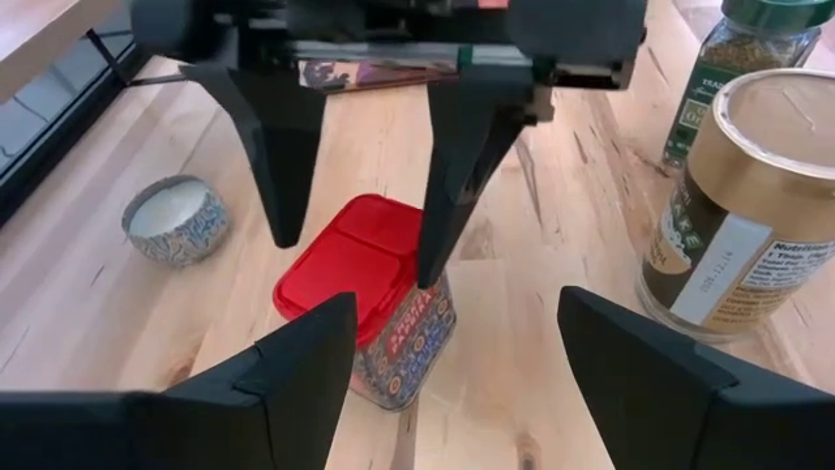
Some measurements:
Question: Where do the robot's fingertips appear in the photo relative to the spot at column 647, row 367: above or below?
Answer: In the photo, the robot's fingertips are above the spot at column 647, row 367.

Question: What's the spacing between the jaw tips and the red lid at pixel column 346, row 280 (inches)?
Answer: The gap between the jaw tips and the red lid at pixel column 346, row 280 is about 2.4 in.

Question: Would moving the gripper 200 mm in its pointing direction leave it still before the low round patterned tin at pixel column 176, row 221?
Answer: No

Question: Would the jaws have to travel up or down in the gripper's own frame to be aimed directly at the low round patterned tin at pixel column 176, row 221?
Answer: To aim directly at the low round patterned tin at pixel column 176, row 221, the end effector must shift, in its own frame, down.

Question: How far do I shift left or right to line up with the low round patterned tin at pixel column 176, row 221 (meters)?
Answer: Relative to the jaws, the side-to-side position of the low round patterned tin at pixel column 176, row 221 is 0.164 m to the left.

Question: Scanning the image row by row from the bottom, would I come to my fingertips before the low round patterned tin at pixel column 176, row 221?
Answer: Yes.

